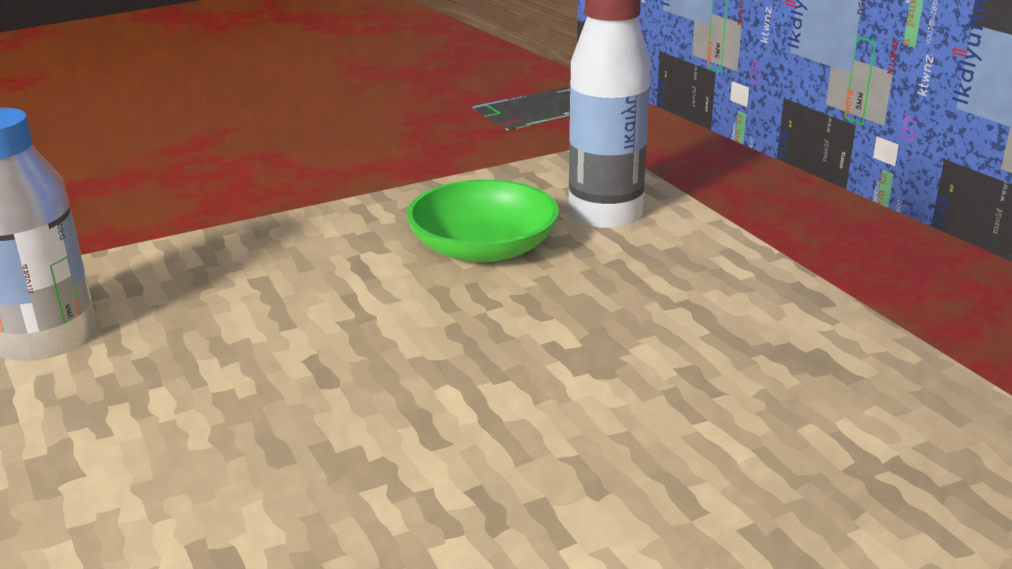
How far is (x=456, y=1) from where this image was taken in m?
3.58

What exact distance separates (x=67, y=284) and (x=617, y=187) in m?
0.29

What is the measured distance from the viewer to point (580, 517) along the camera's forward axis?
41.3cm

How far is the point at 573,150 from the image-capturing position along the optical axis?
619 mm

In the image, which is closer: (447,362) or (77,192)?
(447,362)

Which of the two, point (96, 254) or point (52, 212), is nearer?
point (52, 212)

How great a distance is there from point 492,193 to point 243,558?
0.969 ft

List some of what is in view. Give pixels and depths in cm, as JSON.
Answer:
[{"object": "card", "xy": [528, 109], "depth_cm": 79.7}, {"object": "bowl", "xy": [482, 219], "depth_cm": 62.9}]

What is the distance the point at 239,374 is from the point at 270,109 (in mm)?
354

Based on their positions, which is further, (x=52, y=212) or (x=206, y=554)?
(x=52, y=212)

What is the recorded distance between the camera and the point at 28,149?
487 mm

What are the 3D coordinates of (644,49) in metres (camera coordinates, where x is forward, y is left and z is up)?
(0.592, -0.075, 0.127)

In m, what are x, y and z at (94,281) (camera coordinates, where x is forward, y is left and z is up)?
(0.580, 0.218, 0.001)

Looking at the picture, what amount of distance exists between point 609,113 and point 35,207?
0.957ft

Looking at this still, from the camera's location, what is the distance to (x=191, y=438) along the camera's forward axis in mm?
460

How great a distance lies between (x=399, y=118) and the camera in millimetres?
787

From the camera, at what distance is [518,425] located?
0.46 metres

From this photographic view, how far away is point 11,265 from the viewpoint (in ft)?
1.61
